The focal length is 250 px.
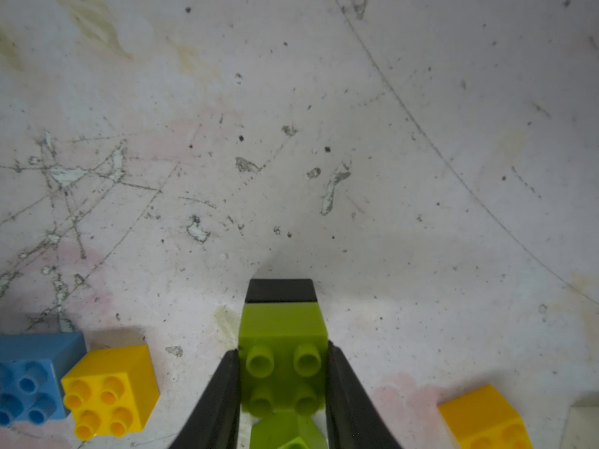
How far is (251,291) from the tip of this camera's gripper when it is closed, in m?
0.033

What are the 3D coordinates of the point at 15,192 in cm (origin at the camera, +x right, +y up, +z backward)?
(-13.4, 1.4, -10.7)

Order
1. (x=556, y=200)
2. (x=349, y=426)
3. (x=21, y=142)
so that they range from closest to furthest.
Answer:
(x=349, y=426) → (x=21, y=142) → (x=556, y=200)

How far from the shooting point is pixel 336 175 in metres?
0.118

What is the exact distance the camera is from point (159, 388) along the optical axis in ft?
0.444

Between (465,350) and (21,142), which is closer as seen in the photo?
(21,142)

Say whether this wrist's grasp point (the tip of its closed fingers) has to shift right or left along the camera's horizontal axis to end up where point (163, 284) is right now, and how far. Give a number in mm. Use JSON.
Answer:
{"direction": "left", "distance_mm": 62}

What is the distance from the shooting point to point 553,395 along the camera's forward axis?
0.506 feet

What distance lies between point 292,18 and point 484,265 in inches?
5.49

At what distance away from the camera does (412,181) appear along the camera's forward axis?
0.122 metres

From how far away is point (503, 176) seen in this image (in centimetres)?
12.5

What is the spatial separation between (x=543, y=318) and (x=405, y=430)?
93 mm

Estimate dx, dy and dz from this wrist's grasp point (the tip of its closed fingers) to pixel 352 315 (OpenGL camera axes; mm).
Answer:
(34, 6, -39)

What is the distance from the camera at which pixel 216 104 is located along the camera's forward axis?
0.352 ft

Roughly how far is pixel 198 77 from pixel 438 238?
0.131 meters

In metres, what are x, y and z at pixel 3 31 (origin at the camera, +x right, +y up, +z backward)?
(-0.124, 0.075, -0.094)

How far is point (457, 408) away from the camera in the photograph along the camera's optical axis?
0.146m

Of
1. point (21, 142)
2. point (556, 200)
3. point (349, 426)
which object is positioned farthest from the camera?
point (556, 200)

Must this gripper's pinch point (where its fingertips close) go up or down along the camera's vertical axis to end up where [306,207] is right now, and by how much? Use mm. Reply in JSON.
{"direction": "up", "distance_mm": 57}

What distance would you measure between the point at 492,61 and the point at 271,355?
0.143m

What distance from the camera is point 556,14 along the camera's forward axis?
4.40 inches

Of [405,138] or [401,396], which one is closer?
[405,138]

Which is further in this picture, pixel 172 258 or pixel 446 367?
pixel 446 367

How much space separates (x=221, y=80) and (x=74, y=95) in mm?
65

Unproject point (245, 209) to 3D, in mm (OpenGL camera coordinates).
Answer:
(-26, 7, -118)

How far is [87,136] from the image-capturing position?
0.105 meters

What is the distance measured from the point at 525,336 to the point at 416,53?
0.145 m
